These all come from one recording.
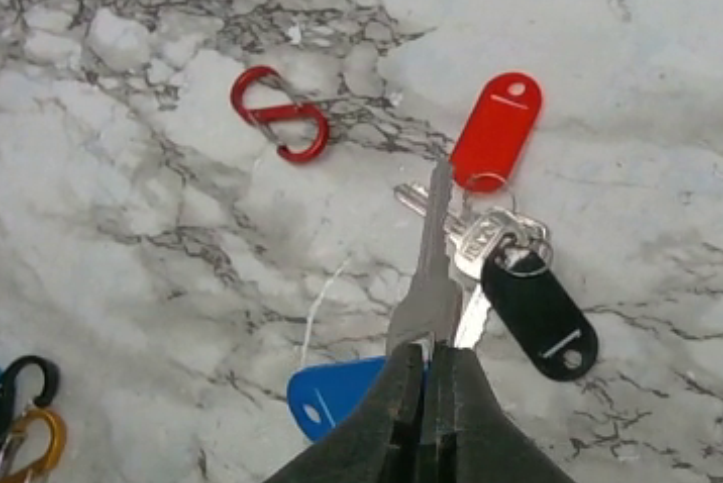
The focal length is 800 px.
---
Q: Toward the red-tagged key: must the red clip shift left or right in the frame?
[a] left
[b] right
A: [b] right
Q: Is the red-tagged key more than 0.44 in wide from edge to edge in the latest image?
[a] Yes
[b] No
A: [a] Yes
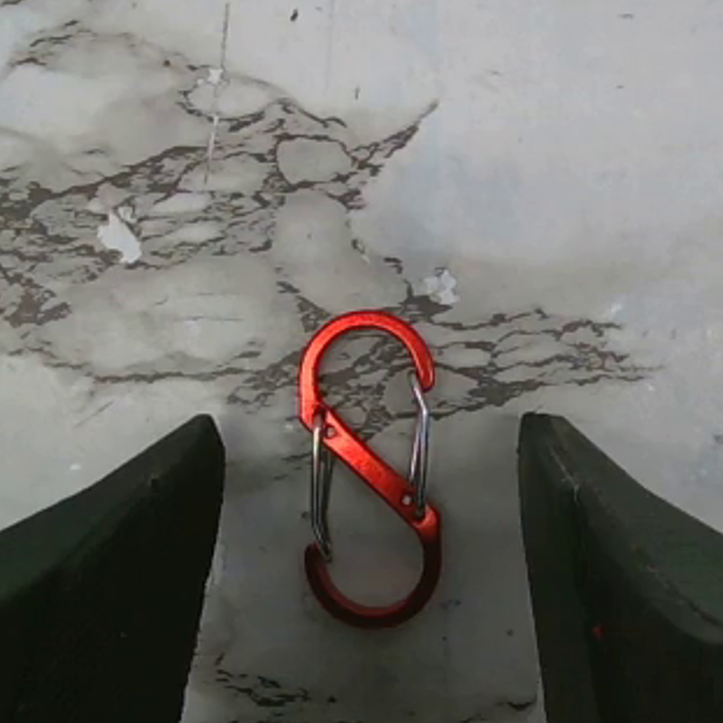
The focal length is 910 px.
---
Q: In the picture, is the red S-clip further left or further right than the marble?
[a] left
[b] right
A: [a] left
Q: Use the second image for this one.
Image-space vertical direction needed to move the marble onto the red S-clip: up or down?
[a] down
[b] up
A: [a] down
